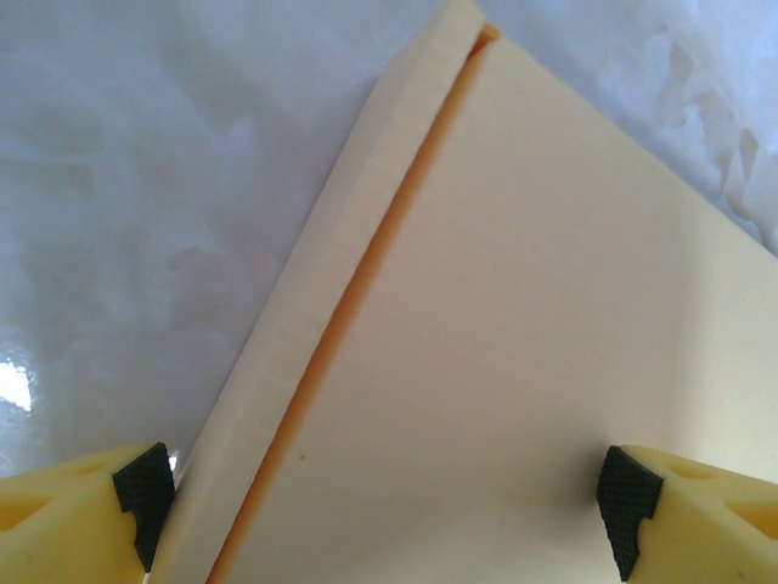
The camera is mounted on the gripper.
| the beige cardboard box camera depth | 0.079 m |
